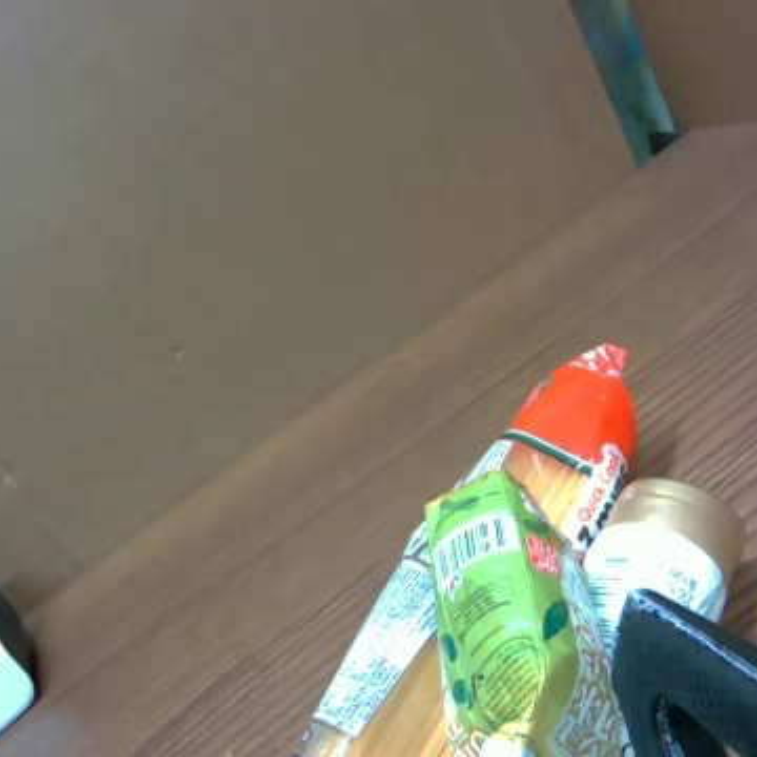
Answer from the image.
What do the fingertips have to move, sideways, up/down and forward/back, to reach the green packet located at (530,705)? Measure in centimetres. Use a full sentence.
The displacement from the fingertips to the green packet located at (530,705) in the end-effector frame is 6.9 cm right, 8.9 cm down and 6.1 cm forward.
